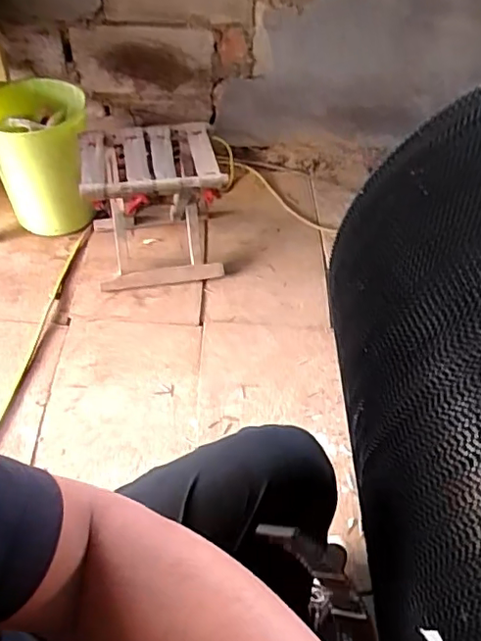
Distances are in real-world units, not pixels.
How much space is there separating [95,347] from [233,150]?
810mm

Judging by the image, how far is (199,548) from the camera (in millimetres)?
308

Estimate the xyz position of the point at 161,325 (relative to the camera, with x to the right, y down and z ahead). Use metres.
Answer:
(-0.177, 0.013, 1.252)

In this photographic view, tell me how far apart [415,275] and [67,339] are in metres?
0.83

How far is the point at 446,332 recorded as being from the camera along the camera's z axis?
518mm

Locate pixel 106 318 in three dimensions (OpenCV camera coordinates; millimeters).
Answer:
(-299, -5, 1252)

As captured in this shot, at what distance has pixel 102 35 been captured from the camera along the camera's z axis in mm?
1472

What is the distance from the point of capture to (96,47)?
4.946ft

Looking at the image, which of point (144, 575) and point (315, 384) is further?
point (315, 384)

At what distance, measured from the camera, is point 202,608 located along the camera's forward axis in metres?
0.27

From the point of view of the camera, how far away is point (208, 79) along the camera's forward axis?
1548mm

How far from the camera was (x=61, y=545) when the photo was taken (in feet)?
0.95

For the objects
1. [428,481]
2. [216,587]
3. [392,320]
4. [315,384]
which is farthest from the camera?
[315,384]

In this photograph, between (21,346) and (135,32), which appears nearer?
(21,346)

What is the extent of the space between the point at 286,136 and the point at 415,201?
1.11m

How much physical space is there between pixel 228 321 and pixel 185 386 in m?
0.20

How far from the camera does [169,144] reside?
1321mm

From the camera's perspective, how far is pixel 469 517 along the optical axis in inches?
16.89

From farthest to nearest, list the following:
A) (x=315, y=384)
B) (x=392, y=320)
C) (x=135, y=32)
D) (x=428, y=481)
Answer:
(x=135, y=32) > (x=315, y=384) > (x=392, y=320) > (x=428, y=481)

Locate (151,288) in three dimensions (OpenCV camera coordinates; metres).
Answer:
(-0.207, -0.073, 1.310)

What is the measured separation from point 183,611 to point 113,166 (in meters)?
1.15

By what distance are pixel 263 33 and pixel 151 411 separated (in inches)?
40.68
